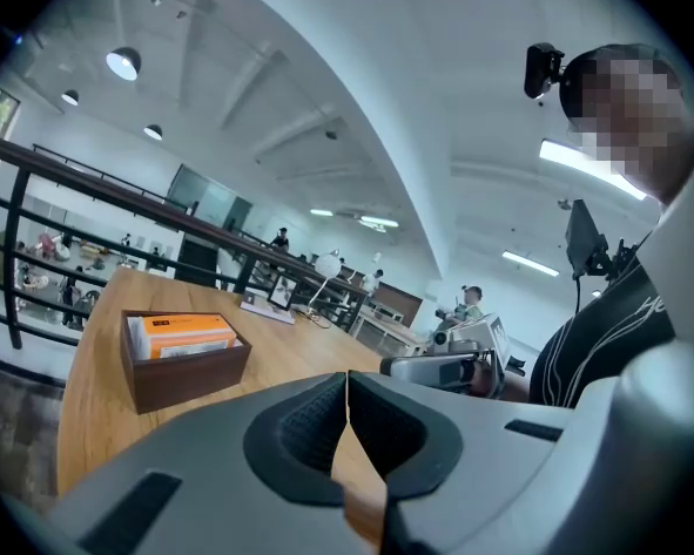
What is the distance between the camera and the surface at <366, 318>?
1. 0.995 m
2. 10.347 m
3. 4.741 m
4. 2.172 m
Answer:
4
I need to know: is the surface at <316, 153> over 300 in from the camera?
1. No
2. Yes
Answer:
1
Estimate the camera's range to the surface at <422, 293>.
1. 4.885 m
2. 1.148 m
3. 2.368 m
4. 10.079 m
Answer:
1
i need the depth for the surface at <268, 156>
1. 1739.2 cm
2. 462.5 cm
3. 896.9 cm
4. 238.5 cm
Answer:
2
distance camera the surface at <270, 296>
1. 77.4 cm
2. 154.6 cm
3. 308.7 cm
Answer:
1
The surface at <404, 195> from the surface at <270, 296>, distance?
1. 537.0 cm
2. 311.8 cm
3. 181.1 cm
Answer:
3
